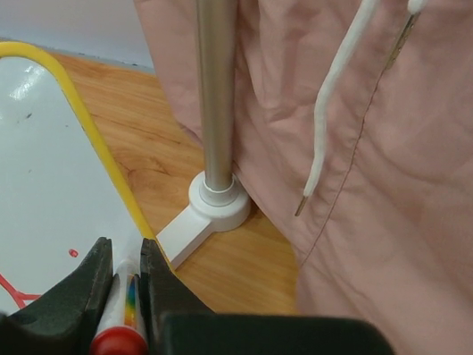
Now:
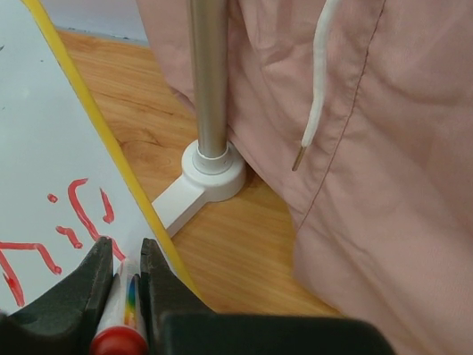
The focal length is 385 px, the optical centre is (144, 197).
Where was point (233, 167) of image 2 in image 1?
[238, 200]
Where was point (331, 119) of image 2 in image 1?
[331, 173]
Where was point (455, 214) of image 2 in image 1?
[446, 270]
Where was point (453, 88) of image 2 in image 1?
[439, 166]
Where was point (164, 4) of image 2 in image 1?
[174, 50]
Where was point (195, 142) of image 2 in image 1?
[202, 174]
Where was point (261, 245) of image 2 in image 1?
[265, 276]
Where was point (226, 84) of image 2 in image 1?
[232, 126]
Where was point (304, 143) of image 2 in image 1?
[306, 193]
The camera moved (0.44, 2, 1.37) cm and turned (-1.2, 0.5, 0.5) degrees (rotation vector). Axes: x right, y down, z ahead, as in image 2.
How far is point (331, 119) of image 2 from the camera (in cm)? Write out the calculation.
Match in image 1: (331, 173)
Lens distortion: small
Without the rotation = (331, 173) rotated by (1.2, -0.5, -0.5) degrees = (327, 163)
Shift in y = 163 - 119 = 44 px
Pixels from centre = 163 - 197 = -34 px
Depth = (focal length * move down - pixels from centre * move ahead) / shift = (385 * 2 - (-34) * 1.37) / 44 = (770 - (-46.58)) / 44 = 816.58 / 44 = 18.6 cm
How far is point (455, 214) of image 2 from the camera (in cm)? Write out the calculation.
Match in image 1: (446, 270)
Lens distortion: small
Without the rotation = (446, 270) rotated by (1.2, -0.5, -0.5) degrees = (440, 259)
Shift in y = 259 - 214 = 45 px
Pixels from centre = 259 - 197 = 62 px
Depth = (focal length * move down - pixels from centre * move ahead) / shift = (385 * 2 - 62 * 1.37) / 45 = (770 - 84.94) / 45 = 685.06 / 45 = 15.2 cm
